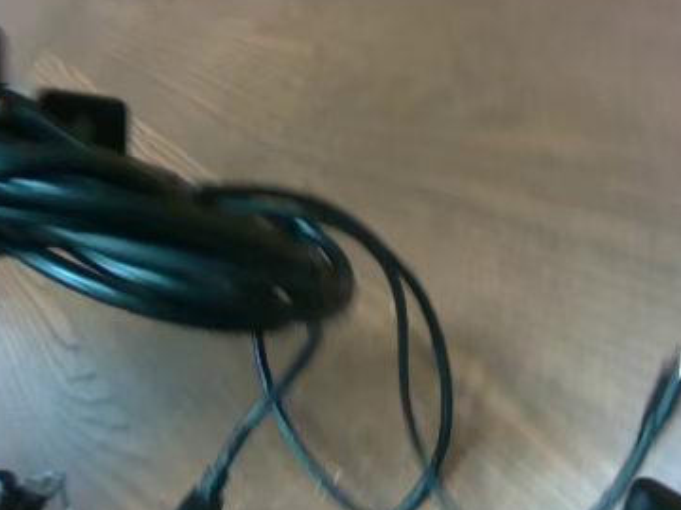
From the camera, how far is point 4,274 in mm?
569

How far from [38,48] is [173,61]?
32.2 cm

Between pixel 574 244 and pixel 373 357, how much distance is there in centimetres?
11.1

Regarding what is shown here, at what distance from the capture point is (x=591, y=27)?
1.109 ft

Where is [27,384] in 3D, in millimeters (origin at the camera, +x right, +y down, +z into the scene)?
(-242, 100, 467)

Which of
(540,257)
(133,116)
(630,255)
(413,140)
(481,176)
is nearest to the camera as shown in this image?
(630,255)

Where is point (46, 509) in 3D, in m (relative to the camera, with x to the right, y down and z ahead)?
(-0.193, 0.167, 0.391)

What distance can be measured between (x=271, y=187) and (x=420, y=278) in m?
0.14

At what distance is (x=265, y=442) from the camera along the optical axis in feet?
1.06

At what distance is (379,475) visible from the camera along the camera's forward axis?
11.09 inches

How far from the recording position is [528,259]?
0.961ft

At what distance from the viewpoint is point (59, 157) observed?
0.12 metres

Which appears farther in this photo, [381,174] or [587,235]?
[381,174]

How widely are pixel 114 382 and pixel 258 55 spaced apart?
0.28 meters

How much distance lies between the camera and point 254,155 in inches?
17.52

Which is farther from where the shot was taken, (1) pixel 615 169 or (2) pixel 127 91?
(2) pixel 127 91

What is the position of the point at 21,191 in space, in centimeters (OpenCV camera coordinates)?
(-6.0, -1.2, 11.5)

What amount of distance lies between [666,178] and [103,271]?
252mm

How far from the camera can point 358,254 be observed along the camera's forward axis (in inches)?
13.74

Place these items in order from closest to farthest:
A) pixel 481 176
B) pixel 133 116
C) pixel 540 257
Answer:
pixel 540 257 → pixel 481 176 → pixel 133 116

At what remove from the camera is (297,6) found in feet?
1.66

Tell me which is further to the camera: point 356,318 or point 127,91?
point 127,91

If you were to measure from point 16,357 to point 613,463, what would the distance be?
0.45 m
